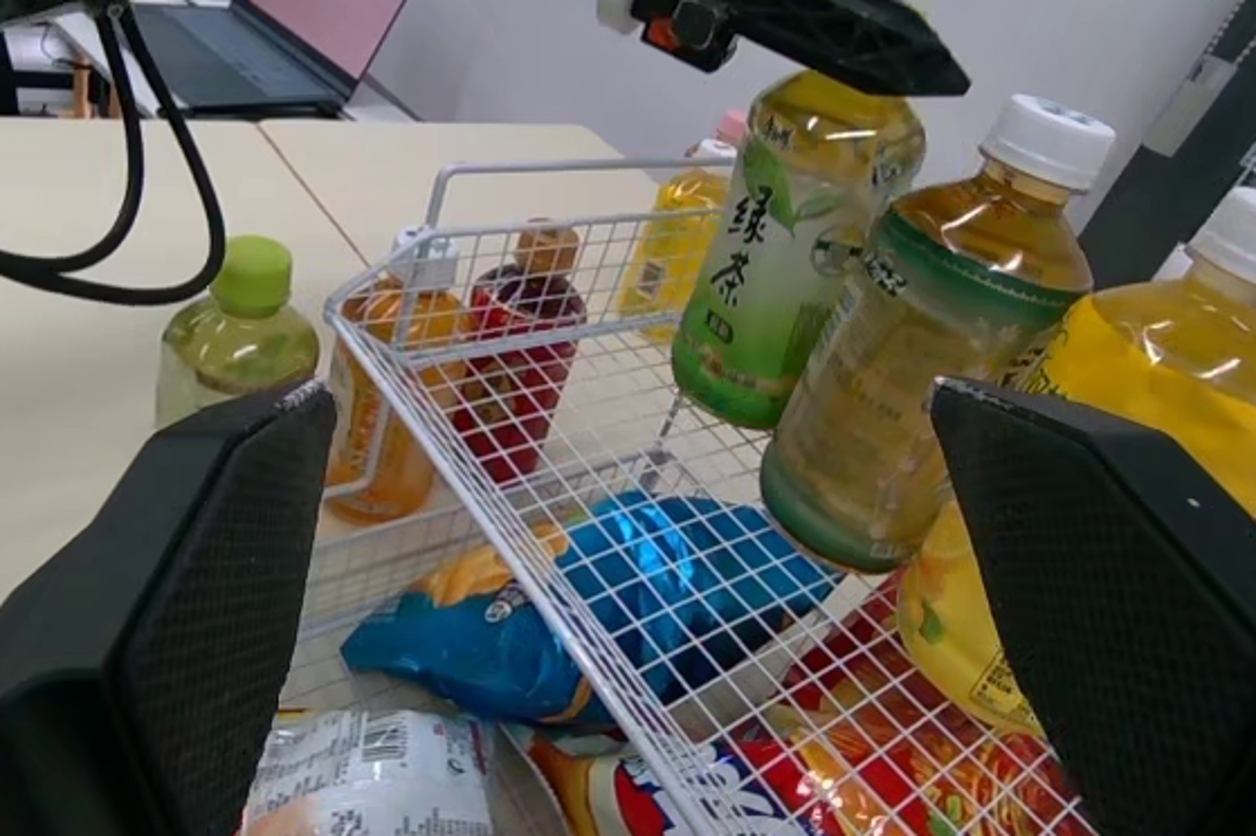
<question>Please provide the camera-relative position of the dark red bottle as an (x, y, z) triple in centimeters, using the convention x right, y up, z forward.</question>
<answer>(-1.9, 1.3, 42.1)</answer>
